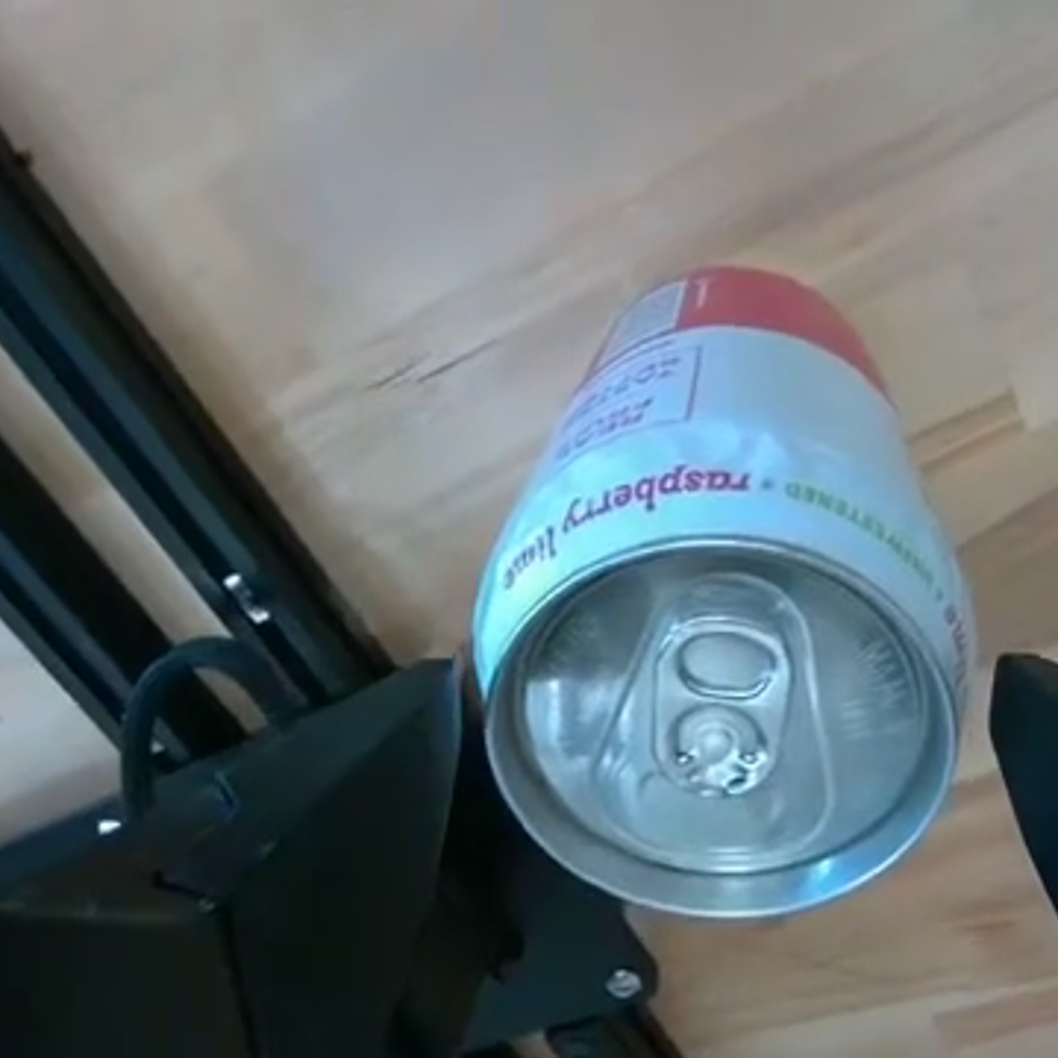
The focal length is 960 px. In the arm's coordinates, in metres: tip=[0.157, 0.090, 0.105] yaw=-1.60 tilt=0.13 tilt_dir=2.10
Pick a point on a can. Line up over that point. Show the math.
Can: at (721, 642)
Going straight down, the gripper lands at: (735, 704)
Error right in the image ≈ -0.001 m
Error up in the image ≈ 0.011 m
Image right, in the arm's axes = (cos(yaw), sin(yaw)) = (cos(-1.60), sin(-1.60)) = (-0.029, -1.000)
Image up, in the arm's axes = (-sin(yaw), cos(yaw)) = (1.000, -0.029)
Move = error right * image right + error up * image up = -0.001 * (-0.029, -1.000) + 0.011 * (1.000, -0.029) = (0.011, 0.001) m
Target = tip + move = (0.157, 0.090) + (0.011, 0.001) = (0.168, 0.091) m
Length of the move = sqrt(0.011^2 + 0.001^2) = 0.011 m
Lined up before moving (within 0.02 m)? 0.011 < 0.02, so yes
